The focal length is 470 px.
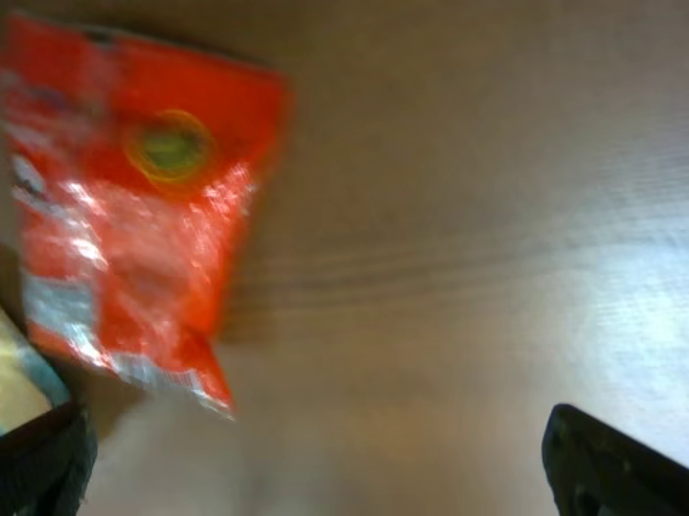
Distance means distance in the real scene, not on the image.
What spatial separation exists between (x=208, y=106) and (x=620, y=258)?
169 mm

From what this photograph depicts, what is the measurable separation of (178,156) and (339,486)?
0.717ft

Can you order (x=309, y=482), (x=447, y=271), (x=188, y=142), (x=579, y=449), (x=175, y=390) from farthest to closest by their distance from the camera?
(x=309, y=482) > (x=175, y=390) > (x=447, y=271) > (x=188, y=142) > (x=579, y=449)

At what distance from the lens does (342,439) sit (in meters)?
0.261

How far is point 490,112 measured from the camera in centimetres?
17.0

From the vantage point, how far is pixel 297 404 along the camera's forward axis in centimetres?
25.4

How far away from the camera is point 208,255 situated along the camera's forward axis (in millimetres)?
178

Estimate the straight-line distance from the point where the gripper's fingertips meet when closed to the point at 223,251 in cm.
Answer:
10.1

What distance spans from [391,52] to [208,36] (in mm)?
68

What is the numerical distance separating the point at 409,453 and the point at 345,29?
0.215 m

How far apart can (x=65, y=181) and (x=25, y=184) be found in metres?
0.019

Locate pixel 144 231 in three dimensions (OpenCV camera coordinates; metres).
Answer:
(-0.078, -0.010, 0.176)

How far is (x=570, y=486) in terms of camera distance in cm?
8.8

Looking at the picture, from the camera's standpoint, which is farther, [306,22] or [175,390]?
[175,390]

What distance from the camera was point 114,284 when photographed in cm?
19.2

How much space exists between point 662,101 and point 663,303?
83 mm

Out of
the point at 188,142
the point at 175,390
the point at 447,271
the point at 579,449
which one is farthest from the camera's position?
the point at 175,390

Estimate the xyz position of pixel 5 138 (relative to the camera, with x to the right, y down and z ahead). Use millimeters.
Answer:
(-154, -54, 201)

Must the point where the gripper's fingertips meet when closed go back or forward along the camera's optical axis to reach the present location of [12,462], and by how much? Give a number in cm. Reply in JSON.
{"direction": "back", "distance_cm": 2.8}

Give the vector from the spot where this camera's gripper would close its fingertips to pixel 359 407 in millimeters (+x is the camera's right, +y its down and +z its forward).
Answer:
(13, 45, 153)

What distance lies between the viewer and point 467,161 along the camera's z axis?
0.179 m

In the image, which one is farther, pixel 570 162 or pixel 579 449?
pixel 570 162

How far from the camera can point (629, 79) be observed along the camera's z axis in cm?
15.9

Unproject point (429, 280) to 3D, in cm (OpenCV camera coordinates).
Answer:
(3.7, 1.0, 20.6)

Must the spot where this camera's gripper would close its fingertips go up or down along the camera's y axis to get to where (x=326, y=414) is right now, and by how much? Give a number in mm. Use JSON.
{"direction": "down", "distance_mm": 51}

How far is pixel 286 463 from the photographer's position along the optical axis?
0.915 feet
